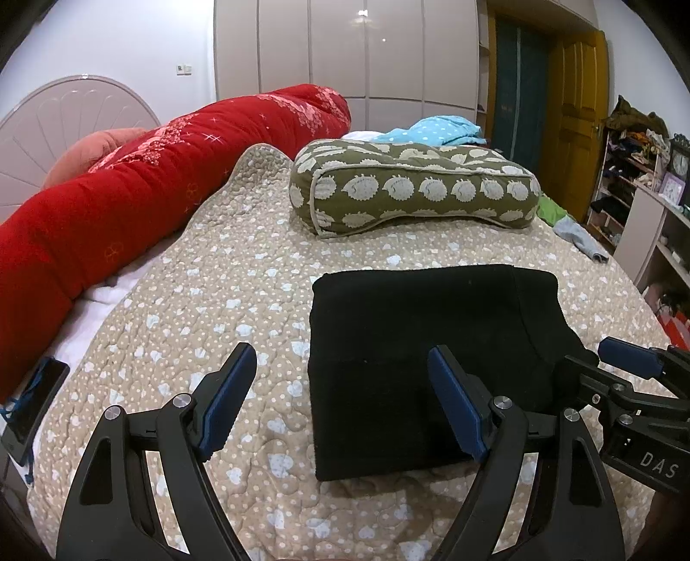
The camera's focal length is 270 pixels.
Q: the depth at the spot at pixel (301, 488)? (Unit: m) A rough figure will do. Answer in JSON.
A: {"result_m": 0.13}
Q: Which one is closer up, the spot at pixel (503, 330) or the long red rolled quilt located at (130, 186)? Answer in JSON.
A: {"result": "spot at pixel (503, 330)"}
Q: Where in the image do you see the olive hedgehog-print pillow, and how far from the camera (in m)? Answer in JSON.
A: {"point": [414, 186], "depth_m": 0.33}
Q: Check whether the distance from the camera to the beige quilted bedspread located at (216, 281) exceeds 0.4 m. Answer in JSON.
A: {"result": false}
